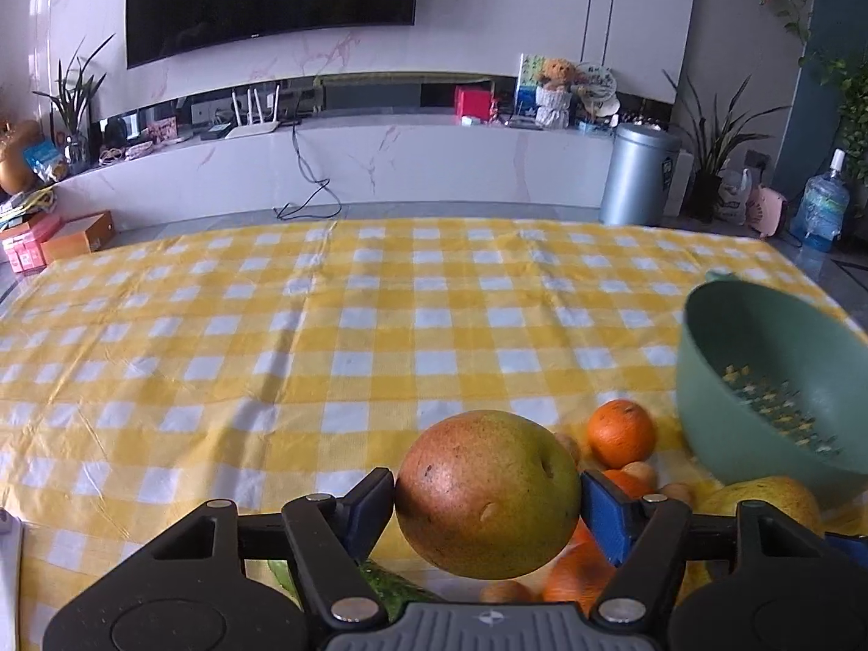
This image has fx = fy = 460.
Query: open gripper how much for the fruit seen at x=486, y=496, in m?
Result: 0.06 meters.
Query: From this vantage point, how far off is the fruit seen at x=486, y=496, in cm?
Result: 12 centimeters.
